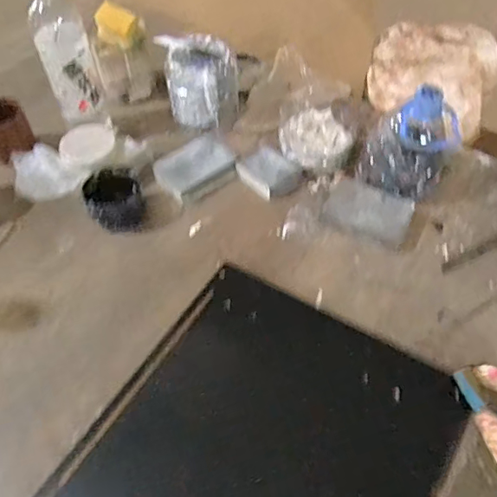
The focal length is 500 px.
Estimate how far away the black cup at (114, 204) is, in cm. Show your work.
Edges: (83, 199), (145, 200)
Actual size ≈ 7.7 cm
Size in pixels = √((145 - 83)² + (200 - 199)²) = 62 px
Depth = focal length · actual size / size in pixels = 500 · 7.7 / 62 = 62.1 cm
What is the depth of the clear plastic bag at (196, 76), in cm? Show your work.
Edges: (197, 33), (197, 129)
Actual size ≈ 13.8 cm
Size in pixels = 129 - 33 = 96 px
Depth = focal length · actual size / size in pixels = 500 · 13.8 / 96 = 71.9 cm
